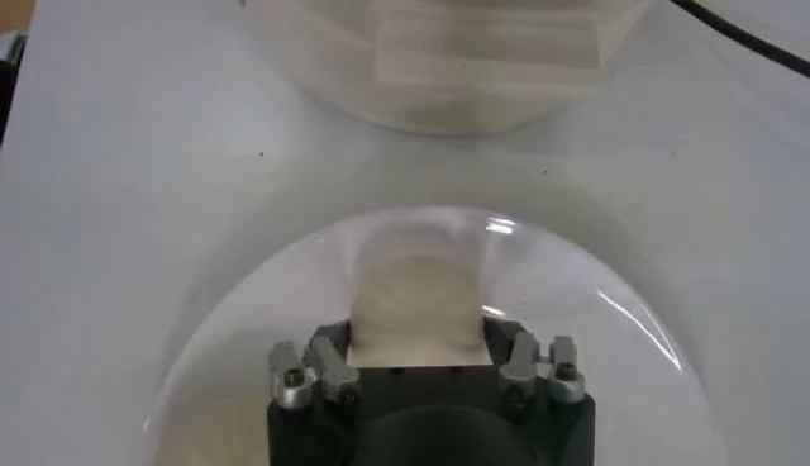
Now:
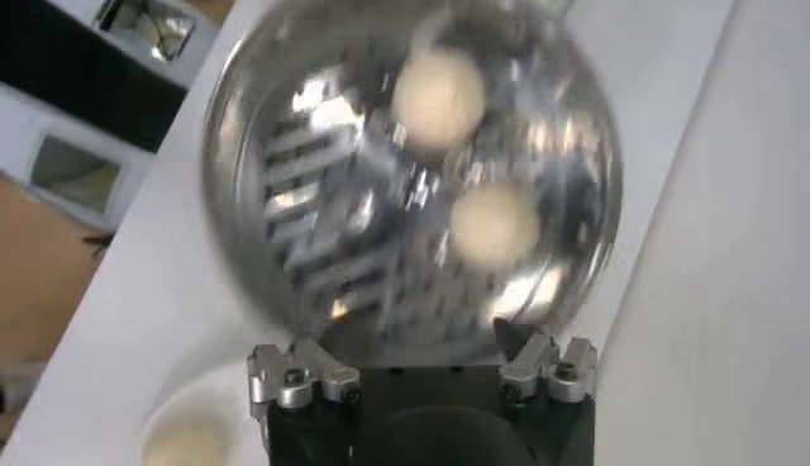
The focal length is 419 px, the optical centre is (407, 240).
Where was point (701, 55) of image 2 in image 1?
out of view
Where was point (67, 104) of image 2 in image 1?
out of view
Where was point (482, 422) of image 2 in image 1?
on the gripper
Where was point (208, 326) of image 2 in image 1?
[207, 236]
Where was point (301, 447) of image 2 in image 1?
on the gripper
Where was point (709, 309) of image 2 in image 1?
out of view
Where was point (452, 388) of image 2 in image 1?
on the gripper
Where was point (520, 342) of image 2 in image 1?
on the gripper
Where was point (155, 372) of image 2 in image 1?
[143, 348]
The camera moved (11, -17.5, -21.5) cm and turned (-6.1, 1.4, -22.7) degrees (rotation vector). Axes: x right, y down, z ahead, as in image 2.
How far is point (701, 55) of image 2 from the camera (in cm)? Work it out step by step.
Match in image 1: out of view, so can't triangulate
Estimated depth ≈ 57.1 cm
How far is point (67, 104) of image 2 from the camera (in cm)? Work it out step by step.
Match in image 1: out of view, so can't triangulate
Estimated depth ≈ 78.1 cm
